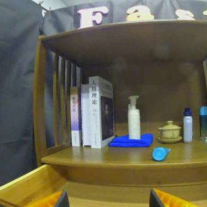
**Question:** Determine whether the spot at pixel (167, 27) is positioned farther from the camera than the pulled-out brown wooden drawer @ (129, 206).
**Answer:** yes

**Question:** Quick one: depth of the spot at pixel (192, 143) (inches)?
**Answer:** 20.9 inches

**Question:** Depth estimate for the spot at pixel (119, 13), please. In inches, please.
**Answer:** 57.5 inches

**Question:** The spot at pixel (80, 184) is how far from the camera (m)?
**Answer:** 0.464 metres

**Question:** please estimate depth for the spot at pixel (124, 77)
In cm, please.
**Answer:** 75.3 centimetres

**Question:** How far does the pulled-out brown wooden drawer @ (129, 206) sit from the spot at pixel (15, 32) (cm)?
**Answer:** 141.7 centimetres

